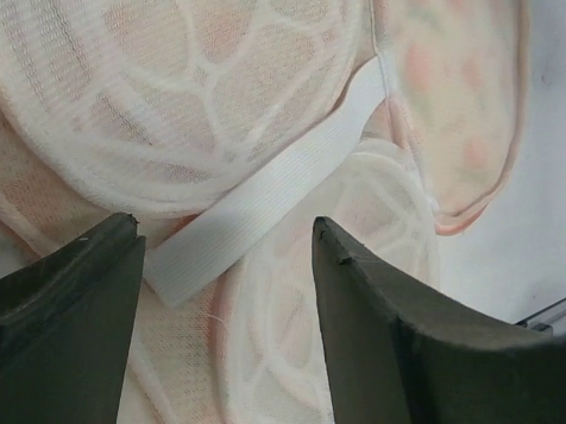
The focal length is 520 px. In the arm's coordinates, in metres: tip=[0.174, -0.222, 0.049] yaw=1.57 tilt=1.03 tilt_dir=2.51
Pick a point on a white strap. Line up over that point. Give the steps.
White strap: pixel (200, 252)
Where the gripper would land: (147, 204)
Error right in the picture ≈ 0.023 m
Error up in the picture ≈ -0.021 m
Picture right, in the arm's axes = (cos(yaw), sin(yaw)) = (cos(1.57), sin(1.57)) = (0.001, 1.000)
Picture up, in the arm's axes = (-sin(yaw), cos(yaw)) = (-1.000, 0.001)
Move = error right * picture right + error up * picture up = 0.023 * (0.001, 1.000) + (-0.021) * (-1.000, 0.001) = (0.021, 0.023) m
Goal = tip + move = (0.174, -0.222) + (0.021, 0.023) = (0.195, -0.199) m
Length of the move = sqrt(0.021^2 + 0.023^2) = 0.031 m
Lined up to begin with (within 0.02 m)? 0.031 >= 0.02, so no
